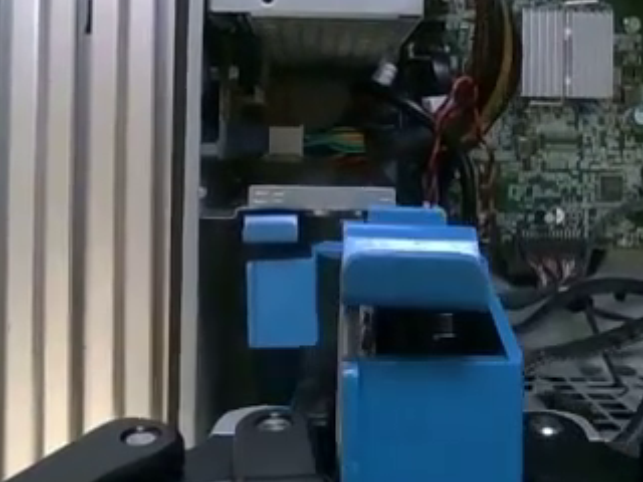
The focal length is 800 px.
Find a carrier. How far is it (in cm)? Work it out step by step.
Position in the image: (429, 404)
Opposite edges: (336, 406), (523, 406)
Span in pixels = 523 - 336 = 187 px
Actual span ≈ 2.5 cm
Depth = focal length * actual span / span in pixels = 800 * 2.5 / 187 = 10.7 cm
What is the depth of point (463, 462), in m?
0.105
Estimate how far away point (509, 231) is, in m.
0.376
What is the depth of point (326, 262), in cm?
24.1
